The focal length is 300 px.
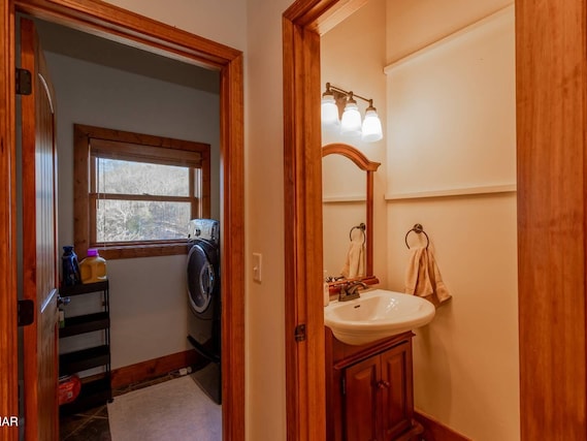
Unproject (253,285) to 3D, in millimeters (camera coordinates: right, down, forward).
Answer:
(-177, 289, 1349)

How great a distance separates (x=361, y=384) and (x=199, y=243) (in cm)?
168

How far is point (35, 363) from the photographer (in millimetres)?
1109

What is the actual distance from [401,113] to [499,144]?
0.69m

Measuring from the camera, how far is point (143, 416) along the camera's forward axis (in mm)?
2224

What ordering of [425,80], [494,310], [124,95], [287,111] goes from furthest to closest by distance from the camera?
[124,95]
[425,80]
[494,310]
[287,111]

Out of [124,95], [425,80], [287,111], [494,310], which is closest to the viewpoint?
[287,111]

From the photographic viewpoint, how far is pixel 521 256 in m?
0.53

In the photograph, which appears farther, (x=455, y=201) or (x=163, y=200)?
(x=163, y=200)

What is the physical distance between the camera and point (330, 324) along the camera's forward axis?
1366mm

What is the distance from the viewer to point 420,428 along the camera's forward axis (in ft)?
5.81

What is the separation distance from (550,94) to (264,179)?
3.13ft

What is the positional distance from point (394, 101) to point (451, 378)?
1.87 m

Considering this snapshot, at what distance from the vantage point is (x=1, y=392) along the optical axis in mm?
934

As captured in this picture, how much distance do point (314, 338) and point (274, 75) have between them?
1028 millimetres

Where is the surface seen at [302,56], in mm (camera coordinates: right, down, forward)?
(36, -604, 1111)

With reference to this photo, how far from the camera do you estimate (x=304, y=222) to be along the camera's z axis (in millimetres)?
1107

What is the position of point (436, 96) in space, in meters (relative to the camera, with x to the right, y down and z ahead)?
(0.91, -0.78, 1.88)

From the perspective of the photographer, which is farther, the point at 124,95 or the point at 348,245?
the point at 124,95

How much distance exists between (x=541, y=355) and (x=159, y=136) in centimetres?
301

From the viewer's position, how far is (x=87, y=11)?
1052 millimetres

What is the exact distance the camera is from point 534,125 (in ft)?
1.67

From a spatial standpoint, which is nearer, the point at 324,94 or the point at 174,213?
the point at 324,94
